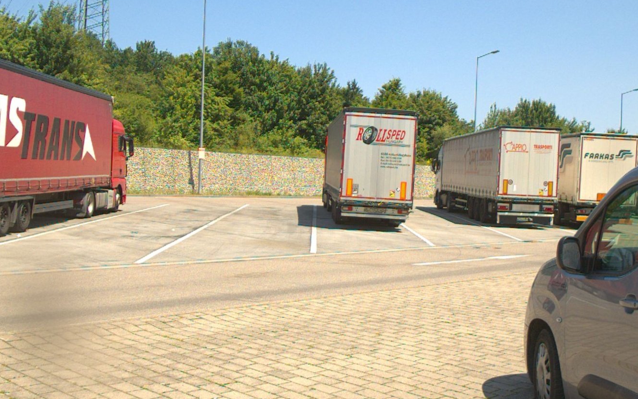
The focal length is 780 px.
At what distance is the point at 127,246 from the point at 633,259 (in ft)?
50.3

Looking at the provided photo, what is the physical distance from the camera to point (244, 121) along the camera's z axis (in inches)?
2229

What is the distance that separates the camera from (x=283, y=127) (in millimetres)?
57659

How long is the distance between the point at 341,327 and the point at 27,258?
9.77 meters

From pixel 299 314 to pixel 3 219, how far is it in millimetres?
13044

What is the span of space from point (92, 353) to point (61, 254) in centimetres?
1035

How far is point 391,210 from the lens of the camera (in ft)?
88.5

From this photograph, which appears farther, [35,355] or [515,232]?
[515,232]

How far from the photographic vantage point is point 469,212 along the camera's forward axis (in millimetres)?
37718

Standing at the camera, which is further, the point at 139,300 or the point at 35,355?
the point at 139,300

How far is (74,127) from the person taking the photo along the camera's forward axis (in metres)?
23.7

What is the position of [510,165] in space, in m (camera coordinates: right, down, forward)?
(7.89, -1.36, 31.95)

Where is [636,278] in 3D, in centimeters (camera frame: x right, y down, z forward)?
(165, 39, 403)

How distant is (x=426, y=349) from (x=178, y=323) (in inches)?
97.3

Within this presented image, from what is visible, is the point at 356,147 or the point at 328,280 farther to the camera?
the point at 356,147

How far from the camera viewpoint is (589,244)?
4753mm

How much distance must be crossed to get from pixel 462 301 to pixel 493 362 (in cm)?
327

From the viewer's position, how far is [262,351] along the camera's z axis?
6.71 metres

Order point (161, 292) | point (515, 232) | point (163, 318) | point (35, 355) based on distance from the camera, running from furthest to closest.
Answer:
point (515, 232) > point (161, 292) > point (163, 318) > point (35, 355)

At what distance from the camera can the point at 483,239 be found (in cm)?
2521

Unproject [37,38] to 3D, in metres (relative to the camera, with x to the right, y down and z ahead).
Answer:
(-15.96, -8.70, 44.30)

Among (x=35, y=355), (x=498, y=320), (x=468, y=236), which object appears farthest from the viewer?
(x=468, y=236)

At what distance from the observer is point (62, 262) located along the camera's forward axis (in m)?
15.1
